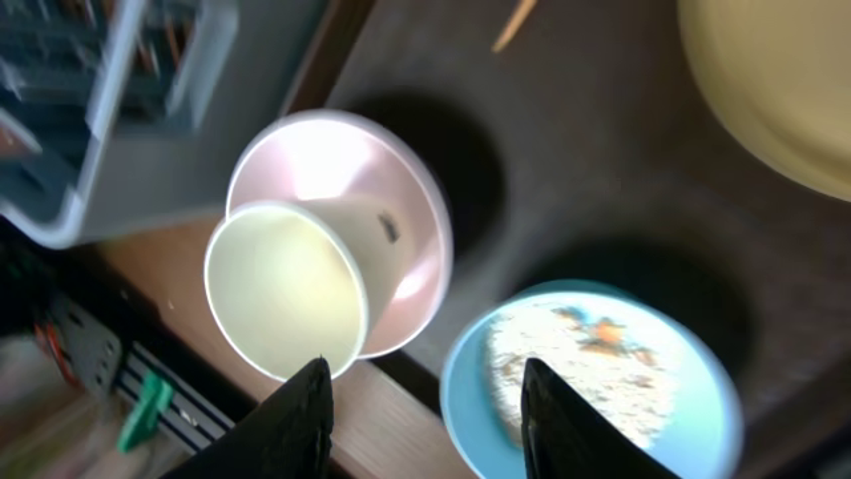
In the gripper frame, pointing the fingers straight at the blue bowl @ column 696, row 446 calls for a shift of 4.9 inches to the right and 3.8 inches down.
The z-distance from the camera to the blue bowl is 7.6 inches.
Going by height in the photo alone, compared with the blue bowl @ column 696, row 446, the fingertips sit higher.
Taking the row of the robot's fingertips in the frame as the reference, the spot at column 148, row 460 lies below it.
